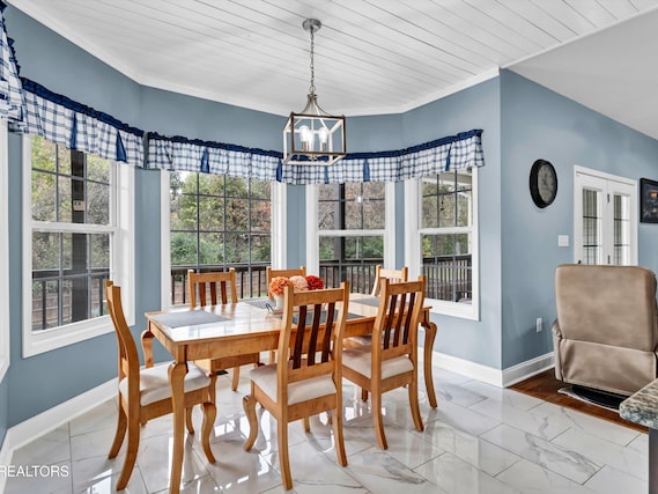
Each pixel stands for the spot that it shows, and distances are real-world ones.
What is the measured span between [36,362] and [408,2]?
11.1 feet

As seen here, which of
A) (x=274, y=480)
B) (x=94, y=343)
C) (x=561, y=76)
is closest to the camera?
(x=274, y=480)

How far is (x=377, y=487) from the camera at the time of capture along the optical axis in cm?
199

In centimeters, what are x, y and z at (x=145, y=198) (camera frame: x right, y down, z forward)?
(-167, -44, 352)

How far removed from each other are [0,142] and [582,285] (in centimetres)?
397

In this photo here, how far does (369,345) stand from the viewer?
289 cm

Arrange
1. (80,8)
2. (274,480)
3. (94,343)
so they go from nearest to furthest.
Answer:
(274,480)
(80,8)
(94,343)

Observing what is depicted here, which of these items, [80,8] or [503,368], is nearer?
[80,8]

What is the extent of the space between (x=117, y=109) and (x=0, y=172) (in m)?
1.22

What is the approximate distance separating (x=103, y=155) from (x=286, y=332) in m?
2.18

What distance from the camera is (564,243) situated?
392 cm

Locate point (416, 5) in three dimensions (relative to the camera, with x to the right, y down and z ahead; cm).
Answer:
(57, -158, 250)

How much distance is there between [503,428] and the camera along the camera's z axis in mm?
2587

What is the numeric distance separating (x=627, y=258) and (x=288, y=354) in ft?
16.8

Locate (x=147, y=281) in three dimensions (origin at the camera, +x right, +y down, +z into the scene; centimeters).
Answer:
(-165, 32, 353)

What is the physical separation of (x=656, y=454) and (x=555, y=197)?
3662 millimetres

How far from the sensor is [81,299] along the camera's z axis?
9.95ft

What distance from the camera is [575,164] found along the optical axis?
403 centimetres

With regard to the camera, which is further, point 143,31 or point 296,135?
point 296,135

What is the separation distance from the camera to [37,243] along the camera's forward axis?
270cm

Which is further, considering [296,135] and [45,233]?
[296,135]

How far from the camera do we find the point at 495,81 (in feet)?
11.1

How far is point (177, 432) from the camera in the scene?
76.7 inches
